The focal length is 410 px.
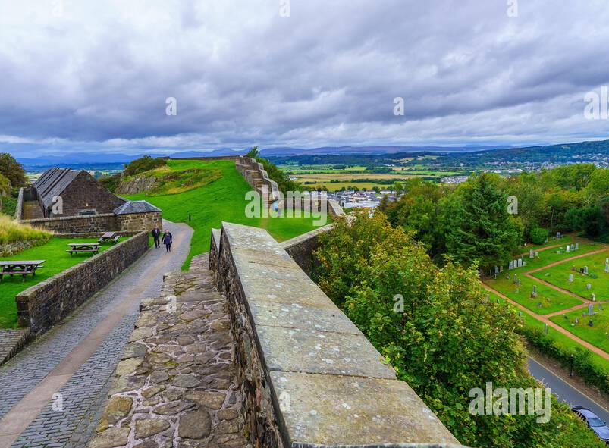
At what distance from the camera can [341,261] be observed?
14022mm

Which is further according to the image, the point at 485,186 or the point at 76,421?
the point at 485,186

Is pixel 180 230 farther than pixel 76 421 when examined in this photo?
Yes

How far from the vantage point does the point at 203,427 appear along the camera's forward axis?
15.3 ft

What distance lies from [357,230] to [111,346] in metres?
9.67

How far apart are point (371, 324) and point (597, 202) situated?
66.4 m

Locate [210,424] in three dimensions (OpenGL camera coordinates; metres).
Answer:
(-1.11, -2.36, -4.71)

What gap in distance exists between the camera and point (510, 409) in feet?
27.7

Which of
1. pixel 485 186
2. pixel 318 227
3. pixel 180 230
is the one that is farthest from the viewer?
pixel 485 186

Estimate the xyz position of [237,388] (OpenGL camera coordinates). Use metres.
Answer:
(-0.90, -2.18, -5.33)

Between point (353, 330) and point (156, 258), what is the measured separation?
2165cm

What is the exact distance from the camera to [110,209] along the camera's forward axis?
112 ft

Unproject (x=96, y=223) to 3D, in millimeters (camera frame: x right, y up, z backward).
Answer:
(-14913, -1, -28963)

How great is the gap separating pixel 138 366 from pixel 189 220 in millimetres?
31590

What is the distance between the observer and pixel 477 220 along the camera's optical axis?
45129 millimetres

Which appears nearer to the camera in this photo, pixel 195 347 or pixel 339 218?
pixel 195 347

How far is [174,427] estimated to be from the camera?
15.3 ft

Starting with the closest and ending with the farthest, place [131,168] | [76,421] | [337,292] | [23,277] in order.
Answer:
[76,421] → [337,292] → [23,277] → [131,168]

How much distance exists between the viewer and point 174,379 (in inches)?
221

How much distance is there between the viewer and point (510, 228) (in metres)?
45.5

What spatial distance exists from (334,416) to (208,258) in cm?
1226

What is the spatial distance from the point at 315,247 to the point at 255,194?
21825 mm

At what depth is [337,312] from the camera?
474 cm
